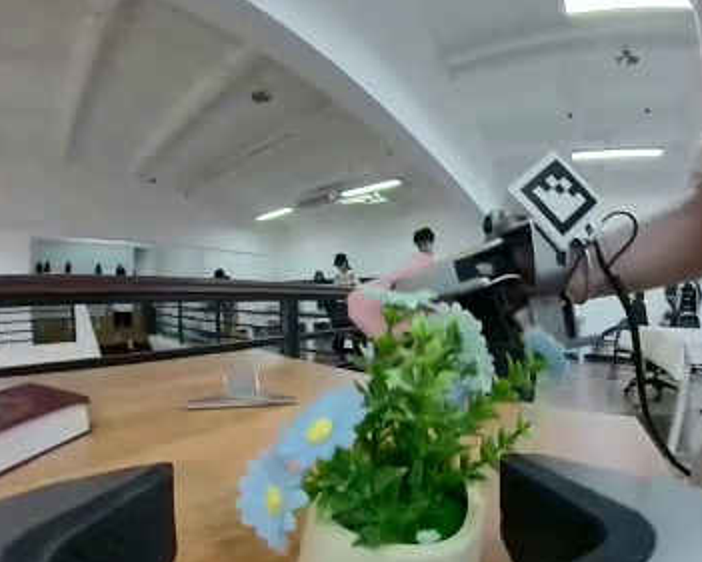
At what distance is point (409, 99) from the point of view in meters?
2.126

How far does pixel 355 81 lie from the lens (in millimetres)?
1531

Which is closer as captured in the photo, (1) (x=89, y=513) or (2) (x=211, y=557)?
(1) (x=89, y=513)

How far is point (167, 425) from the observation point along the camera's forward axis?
342 millimetres

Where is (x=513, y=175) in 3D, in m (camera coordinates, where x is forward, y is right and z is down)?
(4.780, 2.758, -1.862)

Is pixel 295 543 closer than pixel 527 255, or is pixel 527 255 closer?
pixel 295 543

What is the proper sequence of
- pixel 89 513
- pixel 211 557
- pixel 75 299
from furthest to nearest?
pixel 75 299 → pixel 211 557 → pixel 89 513

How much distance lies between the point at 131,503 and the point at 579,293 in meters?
0.313

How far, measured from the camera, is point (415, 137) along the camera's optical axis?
6.987ft

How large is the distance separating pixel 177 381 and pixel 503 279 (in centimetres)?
61.5

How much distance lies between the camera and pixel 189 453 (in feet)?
0.921

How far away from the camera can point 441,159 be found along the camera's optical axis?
2.582m

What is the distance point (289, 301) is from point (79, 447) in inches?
37.80

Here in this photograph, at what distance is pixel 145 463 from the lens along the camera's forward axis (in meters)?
0.243

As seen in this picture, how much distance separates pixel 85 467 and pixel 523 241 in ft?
1.543

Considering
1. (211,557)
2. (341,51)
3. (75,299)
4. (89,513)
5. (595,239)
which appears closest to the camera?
(89,513)

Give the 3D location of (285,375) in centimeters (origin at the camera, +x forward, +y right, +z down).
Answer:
(65.6, -15.1, 21.4)

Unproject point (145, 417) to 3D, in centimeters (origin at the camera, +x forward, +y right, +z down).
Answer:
(35.6, -29.9, 19.1)

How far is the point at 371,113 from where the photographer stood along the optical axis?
1829mm

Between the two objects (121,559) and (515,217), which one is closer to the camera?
(121,559)

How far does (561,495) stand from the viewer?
5.8cm

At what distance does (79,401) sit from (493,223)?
20.63 inches

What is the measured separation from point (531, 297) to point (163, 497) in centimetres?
27.6
